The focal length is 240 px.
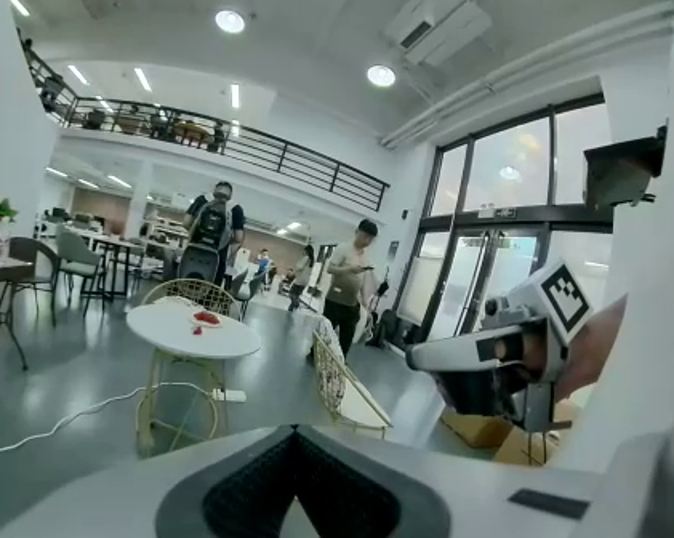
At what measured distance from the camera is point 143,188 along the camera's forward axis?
401.0 cm

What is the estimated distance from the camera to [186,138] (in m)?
4.516

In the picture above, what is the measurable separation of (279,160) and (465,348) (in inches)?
225.84

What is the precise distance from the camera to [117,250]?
2.306m

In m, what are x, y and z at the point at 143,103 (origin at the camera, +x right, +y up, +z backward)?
(-3.970, 3.870, -3.873)

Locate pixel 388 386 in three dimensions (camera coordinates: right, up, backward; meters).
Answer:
(0.664, -1.409, -2.763)

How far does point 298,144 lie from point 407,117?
262.0 centimetres

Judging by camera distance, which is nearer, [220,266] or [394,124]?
[220,266]

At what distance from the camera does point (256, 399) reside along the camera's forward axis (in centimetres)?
153.7

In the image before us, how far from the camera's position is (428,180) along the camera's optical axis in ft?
17.443

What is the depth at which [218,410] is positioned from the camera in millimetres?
1213

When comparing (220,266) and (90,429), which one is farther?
(220,266)

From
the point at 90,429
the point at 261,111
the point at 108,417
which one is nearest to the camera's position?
the point at 90,429

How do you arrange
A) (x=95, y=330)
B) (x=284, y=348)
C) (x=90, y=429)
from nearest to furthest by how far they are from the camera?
(x=90, y=429)
(x=95, y=330)
(x=284, y=348)

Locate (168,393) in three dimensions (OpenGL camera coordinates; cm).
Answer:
(-104.9, -77.1, -117.0)

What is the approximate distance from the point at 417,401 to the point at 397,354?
200.7 centimetres

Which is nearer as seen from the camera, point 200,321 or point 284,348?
point 200,321

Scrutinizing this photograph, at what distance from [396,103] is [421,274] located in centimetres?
383.7

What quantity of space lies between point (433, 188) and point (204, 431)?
5.786 metres

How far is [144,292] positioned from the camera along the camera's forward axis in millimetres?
3129

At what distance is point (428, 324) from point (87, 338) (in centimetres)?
481.0

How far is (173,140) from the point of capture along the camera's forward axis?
14.436ft

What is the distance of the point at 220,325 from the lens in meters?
0.877
